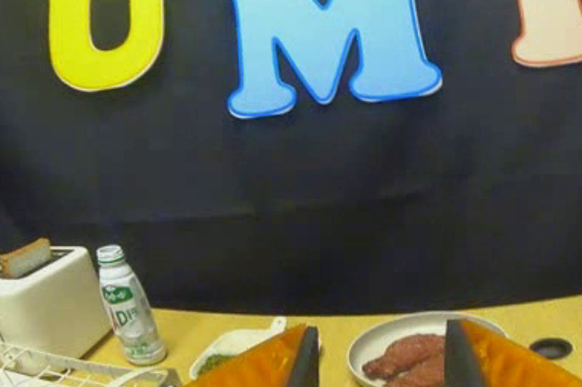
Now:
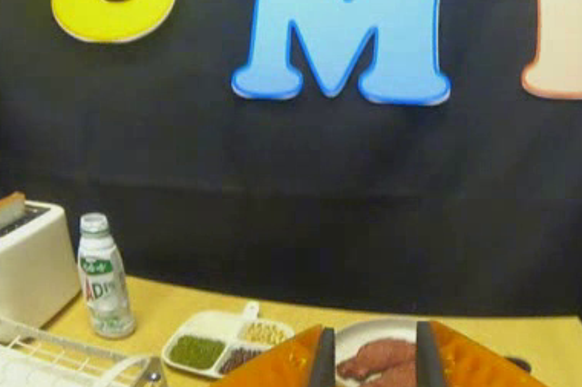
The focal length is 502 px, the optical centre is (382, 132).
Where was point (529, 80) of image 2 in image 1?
[519, 53]
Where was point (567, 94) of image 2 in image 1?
[562, 60]
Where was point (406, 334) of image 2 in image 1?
[435, 329]
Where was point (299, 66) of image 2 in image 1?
[289, 80]
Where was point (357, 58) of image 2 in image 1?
[344, 63]
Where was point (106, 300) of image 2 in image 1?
[132, 327]
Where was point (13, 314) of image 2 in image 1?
[43, 346]
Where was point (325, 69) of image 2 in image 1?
[315, 79]
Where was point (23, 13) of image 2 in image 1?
[27, 74]
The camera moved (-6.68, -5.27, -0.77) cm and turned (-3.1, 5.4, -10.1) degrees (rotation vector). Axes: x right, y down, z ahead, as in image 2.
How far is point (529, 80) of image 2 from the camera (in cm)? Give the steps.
Same point in image 1: (519, 53)
Lens distortion: too large to triangulate
Depth ≈ 78.9 cm
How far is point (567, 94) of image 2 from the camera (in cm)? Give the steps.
Same point in image 1: (562, 60)
Lens distortion: too large to triangulate
Depth ≈ 79.2 cm
